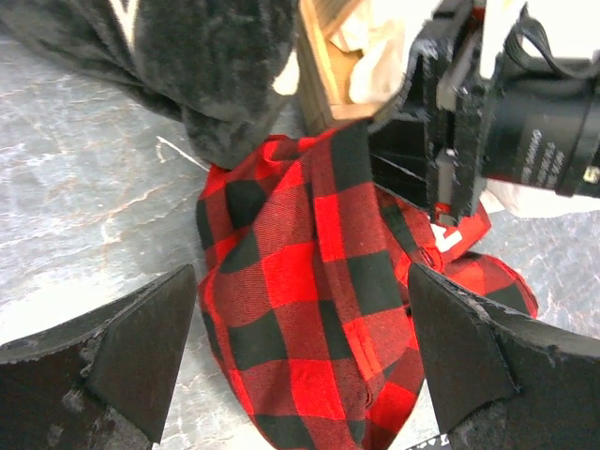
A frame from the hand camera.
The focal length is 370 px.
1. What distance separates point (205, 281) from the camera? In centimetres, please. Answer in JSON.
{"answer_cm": 27.2}
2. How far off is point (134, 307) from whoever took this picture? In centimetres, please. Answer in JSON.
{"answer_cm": 9.8}
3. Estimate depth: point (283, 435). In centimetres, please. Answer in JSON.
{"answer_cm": 25.8}
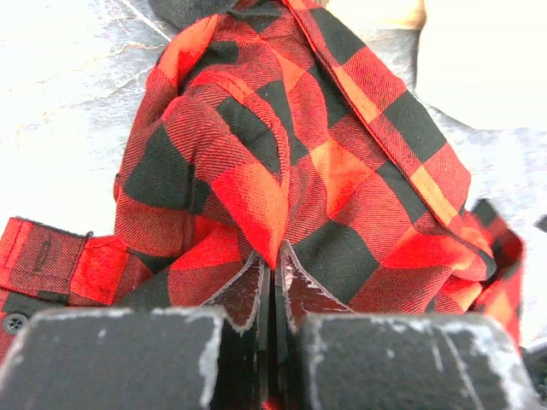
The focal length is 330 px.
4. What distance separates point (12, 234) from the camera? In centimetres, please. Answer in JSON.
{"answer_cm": 18.5}
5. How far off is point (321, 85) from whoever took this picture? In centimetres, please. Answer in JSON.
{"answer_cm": 19.2}
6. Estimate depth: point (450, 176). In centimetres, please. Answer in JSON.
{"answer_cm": 19.9}
